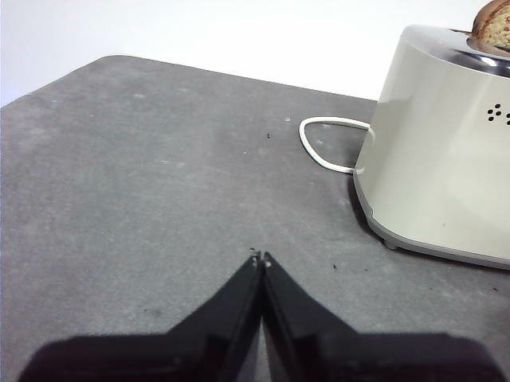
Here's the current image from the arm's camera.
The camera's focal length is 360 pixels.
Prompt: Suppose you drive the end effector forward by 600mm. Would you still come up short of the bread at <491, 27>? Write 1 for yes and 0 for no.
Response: 0

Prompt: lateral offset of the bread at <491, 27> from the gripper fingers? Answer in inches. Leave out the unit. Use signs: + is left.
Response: -8

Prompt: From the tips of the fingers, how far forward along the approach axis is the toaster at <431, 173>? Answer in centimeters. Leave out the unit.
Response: 16

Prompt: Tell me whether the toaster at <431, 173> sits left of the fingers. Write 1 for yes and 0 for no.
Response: 0

